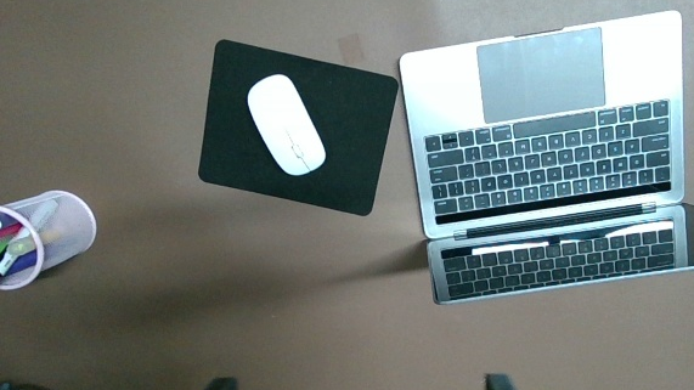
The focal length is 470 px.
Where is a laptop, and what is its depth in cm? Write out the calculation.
Location: (547, 135)
Opposite edges: (414, 167), (682, 124)
Size in pixels = sqrt((682 - 414)^2 + (167 - 124)^2) = 271 px
Real size: about 30.1 cm
Distance = focal length * real size / size in pixels = 470 * 30.1 / 271 = 52.2 cm
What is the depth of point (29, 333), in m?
0.60
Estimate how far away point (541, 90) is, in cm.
51.4
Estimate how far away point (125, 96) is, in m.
0.53
